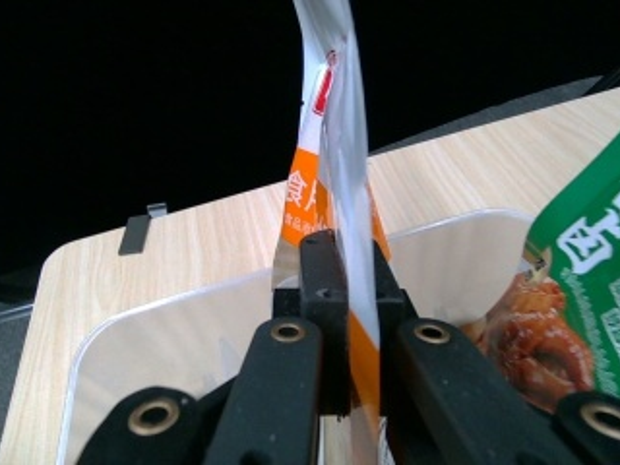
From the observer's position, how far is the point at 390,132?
1.063m

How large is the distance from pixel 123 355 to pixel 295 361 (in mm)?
184

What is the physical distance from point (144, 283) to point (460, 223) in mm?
248

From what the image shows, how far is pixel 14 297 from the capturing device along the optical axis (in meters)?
1.145

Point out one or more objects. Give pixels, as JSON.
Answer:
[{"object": "orange-and-white packet", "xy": [338, 146]}, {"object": "clear plastic bin", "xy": [173, 336]}]

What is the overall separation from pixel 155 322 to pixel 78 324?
0.148m

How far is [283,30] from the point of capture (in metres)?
0.769

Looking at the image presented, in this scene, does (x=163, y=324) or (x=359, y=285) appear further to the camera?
(x=163, y=324)

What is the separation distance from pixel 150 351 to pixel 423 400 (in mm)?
199

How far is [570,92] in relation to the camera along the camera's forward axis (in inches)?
44.73

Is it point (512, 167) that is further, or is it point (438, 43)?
point (438, 43)

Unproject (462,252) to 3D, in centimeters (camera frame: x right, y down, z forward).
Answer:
(8.4, 1.1, 23.8)

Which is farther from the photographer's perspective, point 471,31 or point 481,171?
point 471,31

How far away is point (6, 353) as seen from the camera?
3.522ft

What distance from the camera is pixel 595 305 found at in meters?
0.160

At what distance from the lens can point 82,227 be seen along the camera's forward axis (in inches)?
38.16

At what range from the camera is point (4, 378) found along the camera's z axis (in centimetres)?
102.3

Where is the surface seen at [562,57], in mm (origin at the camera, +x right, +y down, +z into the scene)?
(614, -427, 1045)
